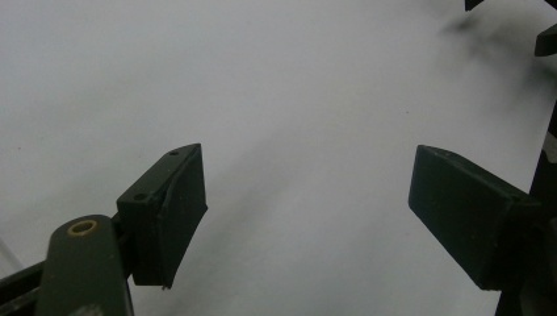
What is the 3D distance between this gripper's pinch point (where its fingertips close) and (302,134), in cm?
7.7

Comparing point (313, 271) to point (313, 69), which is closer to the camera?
point (313, 271)

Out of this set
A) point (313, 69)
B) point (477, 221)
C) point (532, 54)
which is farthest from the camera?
point (532, 54)

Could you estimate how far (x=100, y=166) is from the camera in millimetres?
144

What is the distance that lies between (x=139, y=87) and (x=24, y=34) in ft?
0.23

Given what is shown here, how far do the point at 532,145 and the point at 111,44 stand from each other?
0.34 meters

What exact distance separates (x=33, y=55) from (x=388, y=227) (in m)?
0.23

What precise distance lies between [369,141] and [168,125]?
5.20 inches

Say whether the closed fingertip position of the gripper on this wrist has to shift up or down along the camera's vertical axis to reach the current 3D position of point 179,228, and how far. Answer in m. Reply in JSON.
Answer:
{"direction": "down", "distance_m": 0.018}

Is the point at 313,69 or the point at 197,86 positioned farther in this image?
the point at 313,69

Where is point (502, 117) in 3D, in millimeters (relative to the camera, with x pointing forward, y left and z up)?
(254, -201, 36)

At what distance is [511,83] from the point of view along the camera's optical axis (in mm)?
282

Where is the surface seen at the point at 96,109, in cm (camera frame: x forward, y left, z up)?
(15.5, 10.0, 2.6)

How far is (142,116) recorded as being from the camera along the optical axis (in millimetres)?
161

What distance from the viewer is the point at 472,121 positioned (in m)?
0.24

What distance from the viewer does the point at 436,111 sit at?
0.766ft

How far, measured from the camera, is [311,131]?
0.19 meters

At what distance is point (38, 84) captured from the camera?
0.499ft

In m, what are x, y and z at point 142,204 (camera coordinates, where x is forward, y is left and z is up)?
(0.066, 0.031, -0.011)

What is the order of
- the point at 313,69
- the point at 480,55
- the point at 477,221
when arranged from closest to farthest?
the point at 477,221 < the point at 313,69 < the point at 480,55

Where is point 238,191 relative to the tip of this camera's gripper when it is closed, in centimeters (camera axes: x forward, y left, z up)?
(4.7, 3.2, -1.6)

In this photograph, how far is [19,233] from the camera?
0.405ft

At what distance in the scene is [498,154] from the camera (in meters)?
0.23

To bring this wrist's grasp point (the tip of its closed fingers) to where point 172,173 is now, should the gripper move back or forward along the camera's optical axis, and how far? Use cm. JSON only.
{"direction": "back", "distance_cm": 3.3}

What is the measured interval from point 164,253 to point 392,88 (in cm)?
21.4

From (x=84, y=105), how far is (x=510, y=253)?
191 millimetres

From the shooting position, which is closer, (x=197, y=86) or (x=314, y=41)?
(x=197, y=86)
